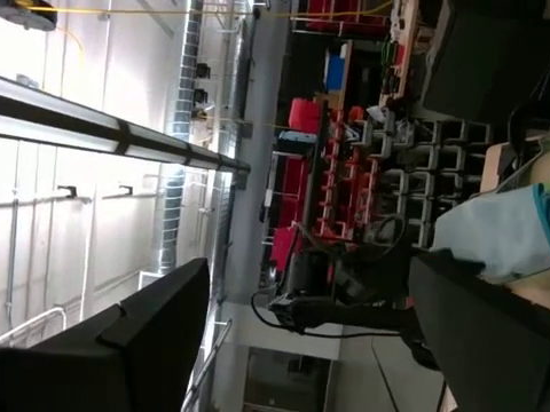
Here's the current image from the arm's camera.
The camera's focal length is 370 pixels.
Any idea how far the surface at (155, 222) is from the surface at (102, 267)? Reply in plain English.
Measured in 3D, the distance from the surface at (155, 222) to the surface at (102, 267) is 0.89 m.

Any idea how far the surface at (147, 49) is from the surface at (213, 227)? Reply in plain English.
Measured in 3D, the distance from the surface at (147, 49) to the surface at (213, 227) is 2.32 m.

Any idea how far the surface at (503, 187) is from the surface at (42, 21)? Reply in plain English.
Measured in 3D, the distance from the surface at (503, 187) to the surface at (42, 21) is 2.60 m.

